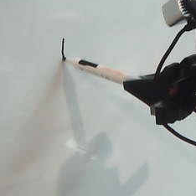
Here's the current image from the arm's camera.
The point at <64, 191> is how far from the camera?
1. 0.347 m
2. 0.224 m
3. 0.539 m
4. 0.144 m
3
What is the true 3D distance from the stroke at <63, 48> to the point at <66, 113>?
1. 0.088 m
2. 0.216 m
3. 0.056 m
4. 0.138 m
1
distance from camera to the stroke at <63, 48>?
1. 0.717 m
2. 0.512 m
2
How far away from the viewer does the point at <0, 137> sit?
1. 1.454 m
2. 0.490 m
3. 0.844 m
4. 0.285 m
2
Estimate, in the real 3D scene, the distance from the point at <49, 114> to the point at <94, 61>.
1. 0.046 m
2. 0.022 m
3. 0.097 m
3
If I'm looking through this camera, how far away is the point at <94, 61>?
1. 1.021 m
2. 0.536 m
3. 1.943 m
2
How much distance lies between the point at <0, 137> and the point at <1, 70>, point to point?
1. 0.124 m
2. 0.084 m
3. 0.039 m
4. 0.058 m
2
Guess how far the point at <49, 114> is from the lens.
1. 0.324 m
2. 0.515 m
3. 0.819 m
2
